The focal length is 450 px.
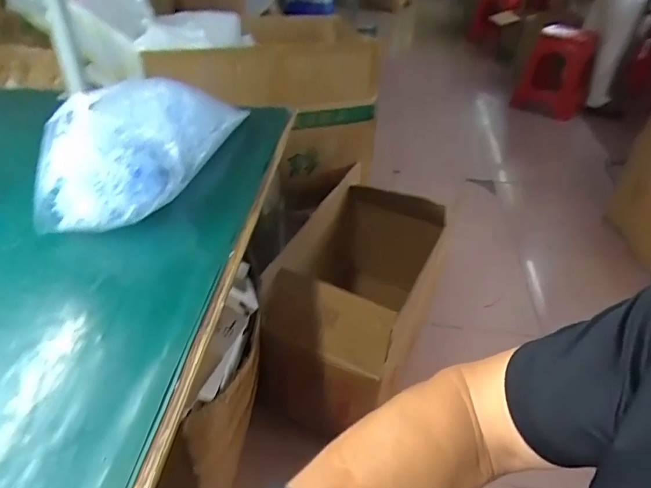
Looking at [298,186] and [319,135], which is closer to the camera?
[319,135]

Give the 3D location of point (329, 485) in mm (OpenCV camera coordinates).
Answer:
(2, 151, 281)

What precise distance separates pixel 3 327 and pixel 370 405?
72.8 cm

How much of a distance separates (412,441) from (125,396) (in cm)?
25.4

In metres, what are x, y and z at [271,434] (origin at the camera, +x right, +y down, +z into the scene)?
(-0.139, 0.489, 1.152)

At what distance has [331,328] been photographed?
986 mm

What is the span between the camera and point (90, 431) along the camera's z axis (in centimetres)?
37.6

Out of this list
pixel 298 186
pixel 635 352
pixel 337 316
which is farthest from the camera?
pixel 298 186

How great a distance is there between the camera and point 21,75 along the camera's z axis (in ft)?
3.651

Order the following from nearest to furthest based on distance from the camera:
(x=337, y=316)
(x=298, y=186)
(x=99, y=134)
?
1. (x=99, y=134)
2. (x=337, y=316)
3. (x=298, y=186)

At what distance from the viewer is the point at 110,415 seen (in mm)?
386

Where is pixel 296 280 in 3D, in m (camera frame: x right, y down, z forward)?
(-0.065, 0.082, 0.999)

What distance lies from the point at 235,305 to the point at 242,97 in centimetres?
63.4

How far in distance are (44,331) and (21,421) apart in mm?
95

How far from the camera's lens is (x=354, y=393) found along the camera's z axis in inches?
38.82

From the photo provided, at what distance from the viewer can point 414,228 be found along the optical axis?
1.374 m

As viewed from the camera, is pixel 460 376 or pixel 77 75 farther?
pixel 77 75

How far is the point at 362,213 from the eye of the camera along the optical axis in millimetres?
1328

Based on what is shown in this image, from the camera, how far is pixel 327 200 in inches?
50.66

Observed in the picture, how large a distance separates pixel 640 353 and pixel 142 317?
0.430 metres

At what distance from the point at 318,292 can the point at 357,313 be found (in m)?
0.097

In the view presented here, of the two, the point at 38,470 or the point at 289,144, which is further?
the point at 289,144

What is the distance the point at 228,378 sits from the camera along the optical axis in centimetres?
80.1
